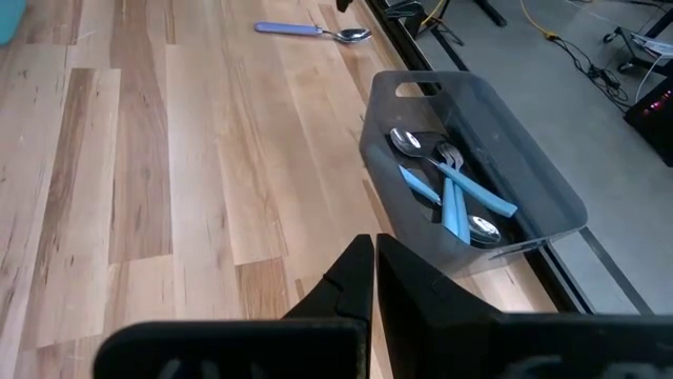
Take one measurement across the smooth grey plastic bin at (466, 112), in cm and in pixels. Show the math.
Physical span ~ 15.8 cm
Edge pixels: (379, 197), (523, 130)
Span in the image = sqrt((523 - 379)**2 + (197 - 130)**2) = 159 px
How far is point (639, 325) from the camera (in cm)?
3.5
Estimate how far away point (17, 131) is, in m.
0.296
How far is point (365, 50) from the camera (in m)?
0.500
